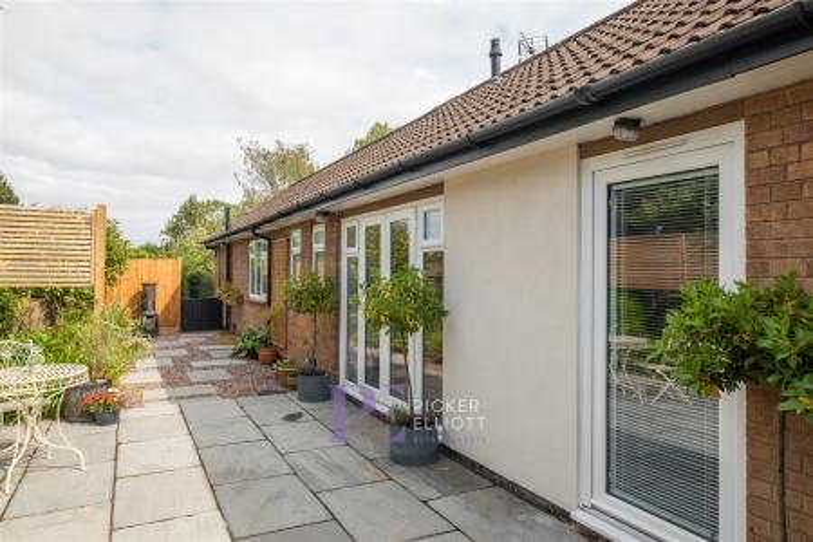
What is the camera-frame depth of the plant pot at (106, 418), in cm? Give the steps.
Opposite edges: (91, 418), (118, 416)
Real size parallel to the image plane ~ 34.4 cm
Size in the image = sqrt((118 - 91)**2 + (418 - 416)**2) = 27 px
Focal length ~ 540 px
Depth = focal length * real size / size in the image = 540 * 34.4 / 27 = 688.0 cm
